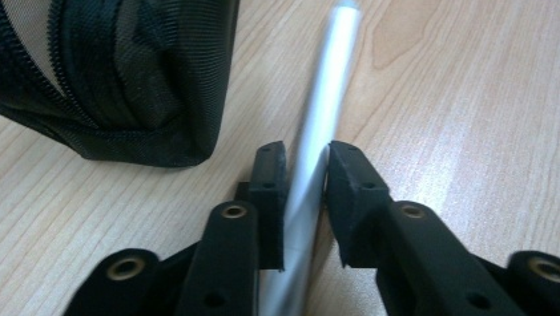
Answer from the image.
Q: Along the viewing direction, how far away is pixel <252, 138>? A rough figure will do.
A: About 5 inches.
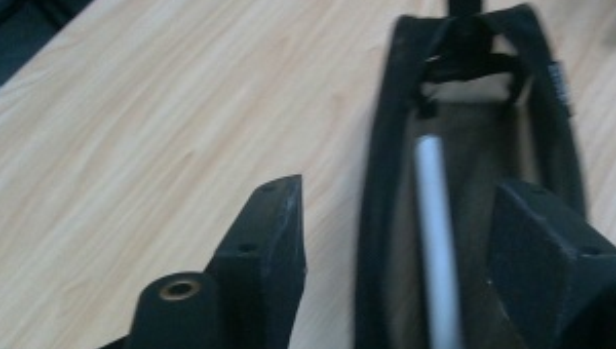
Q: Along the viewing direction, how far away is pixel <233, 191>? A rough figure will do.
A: About 10 inches.
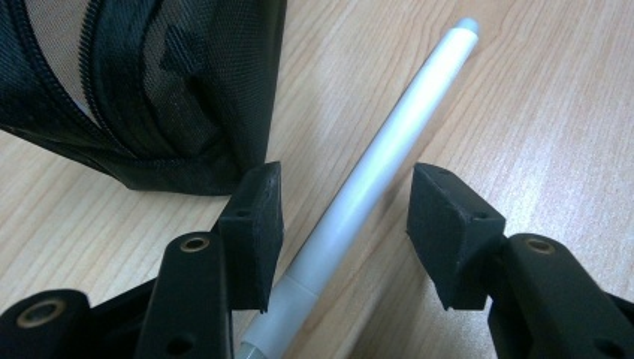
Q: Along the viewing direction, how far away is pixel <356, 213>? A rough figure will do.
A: About 4 inches.
